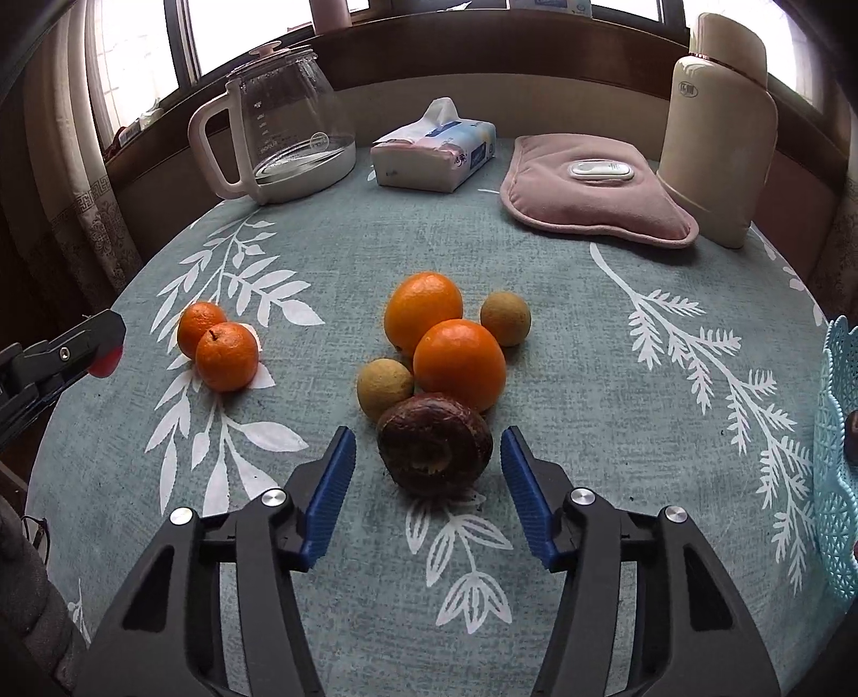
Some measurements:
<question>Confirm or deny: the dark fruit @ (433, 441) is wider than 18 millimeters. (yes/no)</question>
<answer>yes</answer>
